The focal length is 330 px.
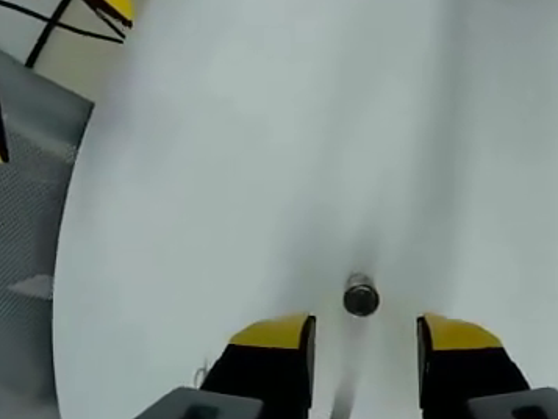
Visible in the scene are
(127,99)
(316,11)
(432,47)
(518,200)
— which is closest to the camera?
(518,200)

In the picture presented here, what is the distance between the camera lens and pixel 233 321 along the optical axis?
7.95 inches

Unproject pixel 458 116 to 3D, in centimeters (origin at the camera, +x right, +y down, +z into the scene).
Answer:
(11.8, -6.1, 18.9)

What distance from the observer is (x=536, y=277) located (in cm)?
16.3

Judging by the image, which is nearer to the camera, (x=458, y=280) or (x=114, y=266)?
(x=458, y=280)

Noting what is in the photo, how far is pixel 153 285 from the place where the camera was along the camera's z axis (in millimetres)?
217

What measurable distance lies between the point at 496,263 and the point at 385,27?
0.187 m

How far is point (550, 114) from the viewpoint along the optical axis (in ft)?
0.568

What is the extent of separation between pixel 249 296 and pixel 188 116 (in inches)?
5.20

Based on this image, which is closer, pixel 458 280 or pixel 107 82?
pixel 458 280

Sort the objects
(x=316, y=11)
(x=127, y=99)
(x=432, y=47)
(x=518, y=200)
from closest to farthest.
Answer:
(x=518, y=200), (x=432, y=47), (x=316, y=11), (x=127, y=99)

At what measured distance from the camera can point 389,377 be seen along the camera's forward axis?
17.6 centimetres

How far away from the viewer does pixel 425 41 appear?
202 millimetres

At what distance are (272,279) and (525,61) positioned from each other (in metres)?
0.246

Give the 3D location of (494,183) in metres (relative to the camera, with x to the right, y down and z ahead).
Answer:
(0.136, -0.014, 0.178)

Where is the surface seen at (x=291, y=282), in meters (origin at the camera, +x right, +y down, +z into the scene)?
(0.006, 0.044, 0.198)

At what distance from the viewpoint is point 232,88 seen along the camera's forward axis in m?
0.227

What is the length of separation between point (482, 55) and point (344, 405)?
264 mm

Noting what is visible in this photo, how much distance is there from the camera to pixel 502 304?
167 mm

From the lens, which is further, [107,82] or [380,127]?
[107,82]

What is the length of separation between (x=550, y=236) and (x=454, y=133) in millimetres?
99

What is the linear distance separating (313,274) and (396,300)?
52 mm

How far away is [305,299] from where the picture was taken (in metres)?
0.195
